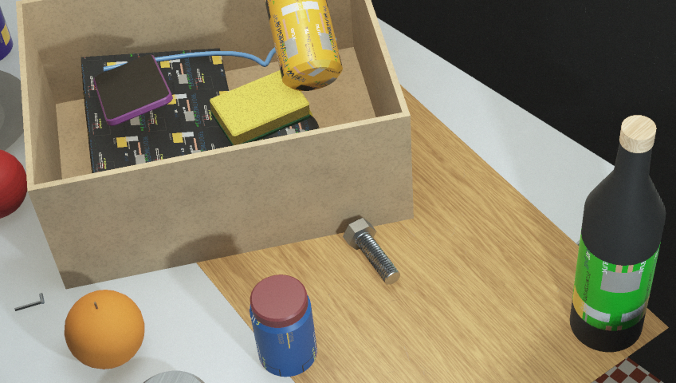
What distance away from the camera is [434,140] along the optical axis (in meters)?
1.524

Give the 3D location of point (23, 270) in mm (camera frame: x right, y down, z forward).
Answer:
(-357, 89, 1438)

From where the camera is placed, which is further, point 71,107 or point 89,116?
point 71,107

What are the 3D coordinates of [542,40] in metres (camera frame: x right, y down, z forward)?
(0.310, -0.229, 1.922)

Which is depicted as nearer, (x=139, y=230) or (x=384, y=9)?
(x=139, y=230)

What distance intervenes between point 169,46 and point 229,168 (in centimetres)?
30.7

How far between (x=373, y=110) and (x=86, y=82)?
0.348 m

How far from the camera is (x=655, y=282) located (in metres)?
2.074

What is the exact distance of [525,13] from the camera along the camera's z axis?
1.914 meters

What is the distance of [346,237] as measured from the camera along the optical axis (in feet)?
4.635

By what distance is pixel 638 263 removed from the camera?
1203 millimetres

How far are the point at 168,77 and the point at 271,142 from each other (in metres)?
0.262

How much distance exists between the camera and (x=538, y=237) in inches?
55.87

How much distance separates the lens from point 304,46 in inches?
54.29

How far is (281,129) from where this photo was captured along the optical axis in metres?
1.424

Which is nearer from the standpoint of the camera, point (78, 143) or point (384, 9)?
point (78, 143)

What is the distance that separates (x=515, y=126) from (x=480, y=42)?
0.538 m

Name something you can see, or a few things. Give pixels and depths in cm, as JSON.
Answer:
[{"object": "phone", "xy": [131, 90], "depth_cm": 141.6}, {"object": "sponge", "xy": [258, 109], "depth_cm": 141.1}]
